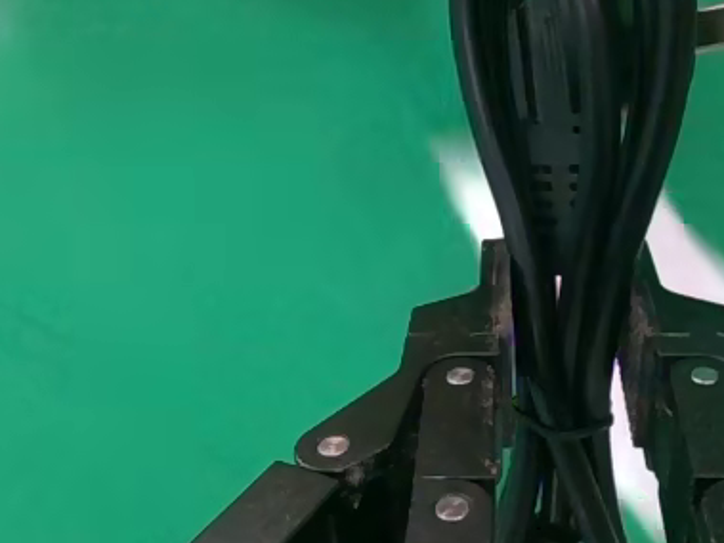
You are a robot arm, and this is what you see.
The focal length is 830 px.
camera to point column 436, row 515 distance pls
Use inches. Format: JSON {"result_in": 3.7}
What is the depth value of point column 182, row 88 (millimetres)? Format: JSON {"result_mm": 301}
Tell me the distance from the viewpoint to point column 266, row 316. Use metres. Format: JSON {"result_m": 0.285}
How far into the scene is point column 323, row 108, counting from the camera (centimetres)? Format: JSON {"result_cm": 27.9}
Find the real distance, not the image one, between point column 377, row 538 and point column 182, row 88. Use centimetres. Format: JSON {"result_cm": 22.2}
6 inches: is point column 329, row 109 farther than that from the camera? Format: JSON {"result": true}
